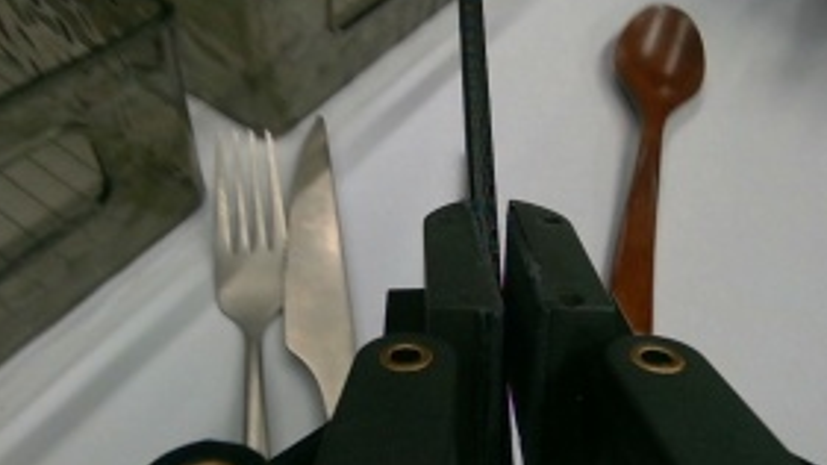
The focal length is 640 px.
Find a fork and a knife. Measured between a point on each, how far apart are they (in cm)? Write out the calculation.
Fork: pixel (251, 231), depth ≈ 22.1 cm
Knife: pixel (319, 339), depth ≈ 19.6 cm
Difference in the image plane ≈ 4.3 cm
Depth difference = 22.1 − 19.6 = 2.5 cm
Total distance = √(difference in the image plane² + depth difference²) = √(4.3² + 2.5²) = 5.0 cm
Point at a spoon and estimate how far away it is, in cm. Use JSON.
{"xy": [657, 57], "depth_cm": 28.2}
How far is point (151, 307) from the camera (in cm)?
20.0
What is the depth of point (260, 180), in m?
0.24
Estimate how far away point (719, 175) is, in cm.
26.6
